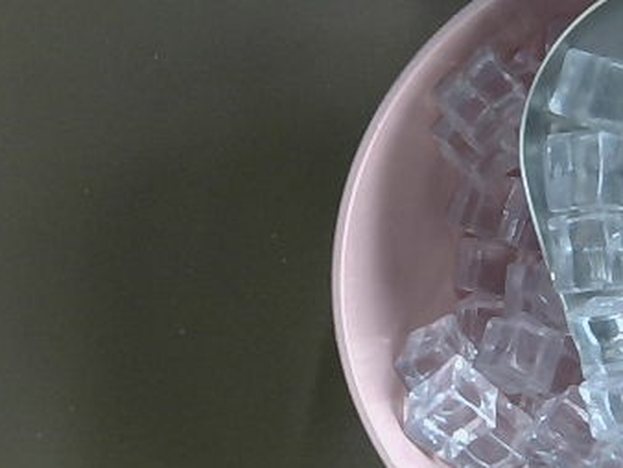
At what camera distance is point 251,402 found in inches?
13.79

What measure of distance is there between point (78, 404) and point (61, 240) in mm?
67

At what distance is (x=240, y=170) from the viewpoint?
1.156 ft

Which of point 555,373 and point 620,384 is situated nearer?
point 620,384

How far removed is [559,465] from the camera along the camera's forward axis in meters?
0.282

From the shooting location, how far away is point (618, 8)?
237 mm

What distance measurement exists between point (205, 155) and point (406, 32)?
0.311ft

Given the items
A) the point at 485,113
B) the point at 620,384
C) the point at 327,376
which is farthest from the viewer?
the point at 327,376

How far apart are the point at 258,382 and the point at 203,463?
0.040m

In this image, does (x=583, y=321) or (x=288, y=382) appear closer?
(x=583, y=321)

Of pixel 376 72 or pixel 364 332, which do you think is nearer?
pixel 364 332

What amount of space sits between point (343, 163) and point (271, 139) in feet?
0.100

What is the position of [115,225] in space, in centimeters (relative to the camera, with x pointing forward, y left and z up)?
(35.7, 7.8, 0.3)

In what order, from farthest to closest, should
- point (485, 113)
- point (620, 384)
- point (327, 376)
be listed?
point (327, 376), point (485, 113), point (620, 384)

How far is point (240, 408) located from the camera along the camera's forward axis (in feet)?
1.150

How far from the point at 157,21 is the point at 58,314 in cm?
12.4

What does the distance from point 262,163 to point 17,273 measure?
108 millimetres

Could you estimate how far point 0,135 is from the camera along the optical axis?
0.362 meters

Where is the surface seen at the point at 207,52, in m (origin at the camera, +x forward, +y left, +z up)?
(0.355, 0.041, 0.072)

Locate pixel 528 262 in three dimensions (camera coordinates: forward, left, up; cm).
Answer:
(29.8, -7.7, -1.0)

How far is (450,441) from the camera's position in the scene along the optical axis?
274 mm

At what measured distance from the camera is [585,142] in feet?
0.825

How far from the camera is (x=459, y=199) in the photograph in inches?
12.51
